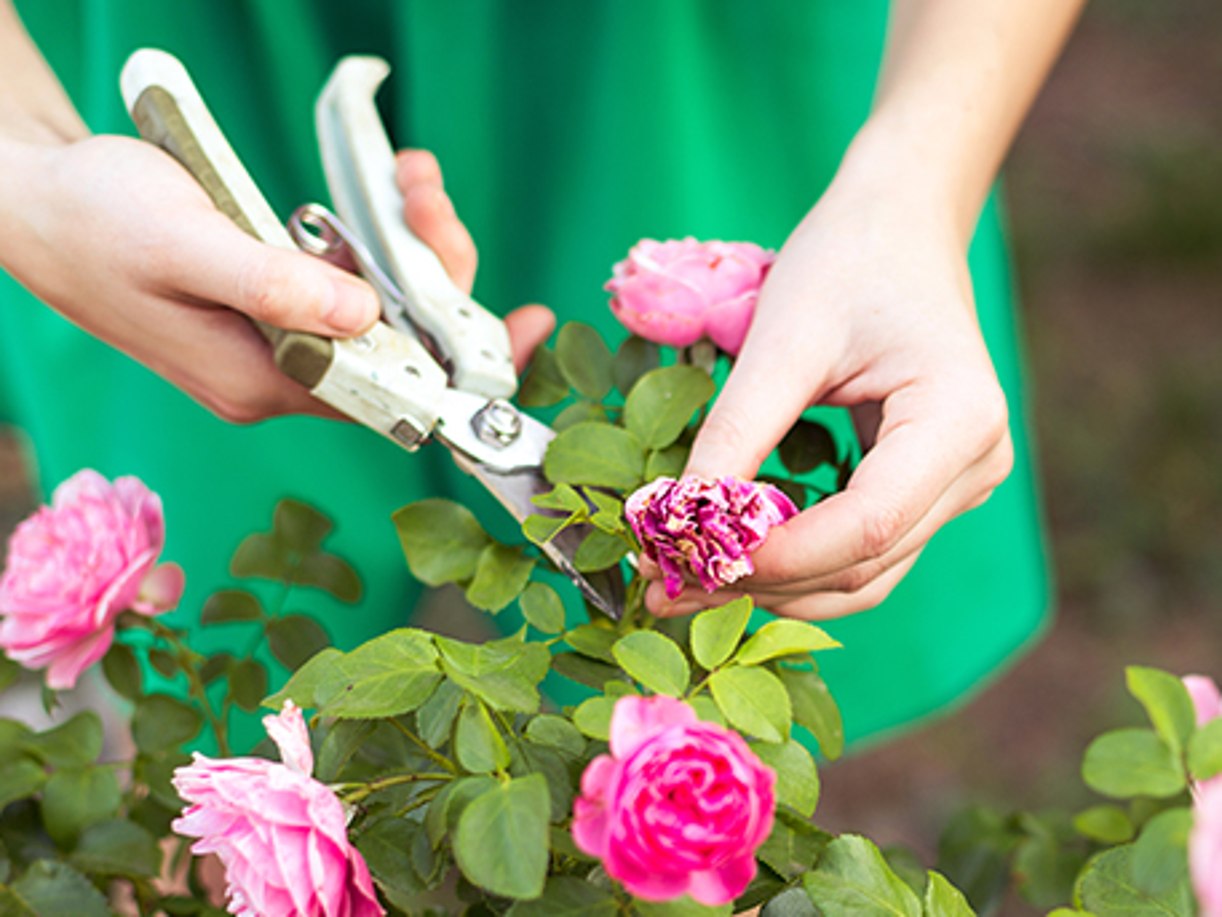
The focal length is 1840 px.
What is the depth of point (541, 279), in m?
0.755
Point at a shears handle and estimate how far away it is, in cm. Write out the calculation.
Location: (306, 359)
Edge pixels: (129, 60), (418, 445)
Span in pixels = sqrt((418 - 129)^2 + (445 - 60)^2) = 481 px
True span ≈ 14.1 cm
Depth = focal length * true span / span in pixels = 1840 * 14.1 / 481 = 53.9 cm
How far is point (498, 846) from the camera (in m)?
0.388
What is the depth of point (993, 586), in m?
0.788
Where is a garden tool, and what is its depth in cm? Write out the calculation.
Location: (415, 298)
Edge pixels: (164, 52), (619, 613)
Span in pixels = sqrt((619 - 164)^2 + (613 - 52)^2) = 722 px
True span ≈ 21.4 cm
Depth = focal length * true span / span in pixels = 1840 * 21.4 / 722 = 54.5 cm
